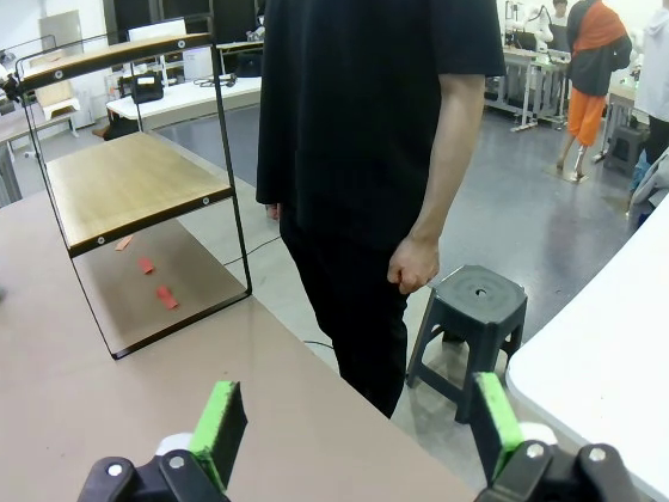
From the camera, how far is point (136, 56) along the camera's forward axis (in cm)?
35.1

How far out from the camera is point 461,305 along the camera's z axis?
4.016 ft

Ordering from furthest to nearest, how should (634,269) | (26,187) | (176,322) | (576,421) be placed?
(26,187)
(634,269)
(176,322)
(576,421)

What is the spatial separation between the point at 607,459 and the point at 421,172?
613mm

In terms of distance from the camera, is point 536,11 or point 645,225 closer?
point 645,225

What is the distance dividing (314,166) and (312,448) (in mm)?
446

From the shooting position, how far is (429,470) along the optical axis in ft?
1.160

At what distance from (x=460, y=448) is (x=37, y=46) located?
5.858 m

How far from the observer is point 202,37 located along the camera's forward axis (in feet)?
1.302

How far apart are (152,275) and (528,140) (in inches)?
162.59

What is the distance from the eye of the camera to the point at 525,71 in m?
4.236

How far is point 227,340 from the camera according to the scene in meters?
0.512

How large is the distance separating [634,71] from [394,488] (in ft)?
14.441

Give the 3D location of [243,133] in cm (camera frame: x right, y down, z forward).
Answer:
(-87.8, -113.4, 397.6)

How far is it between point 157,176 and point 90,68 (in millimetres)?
232

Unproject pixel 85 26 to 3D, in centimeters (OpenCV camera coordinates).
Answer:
(-322.6, -292.2, 438.0)

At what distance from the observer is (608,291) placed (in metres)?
0.558

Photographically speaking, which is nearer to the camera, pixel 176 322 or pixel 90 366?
pixel 90 366

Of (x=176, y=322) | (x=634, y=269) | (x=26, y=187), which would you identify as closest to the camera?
(x=176, y=322)

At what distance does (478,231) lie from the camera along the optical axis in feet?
8.033

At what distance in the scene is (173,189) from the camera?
1.666 feet

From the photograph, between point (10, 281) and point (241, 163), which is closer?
point (10, 281)

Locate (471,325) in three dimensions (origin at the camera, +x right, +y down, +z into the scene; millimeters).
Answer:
(396, 215, 1192)
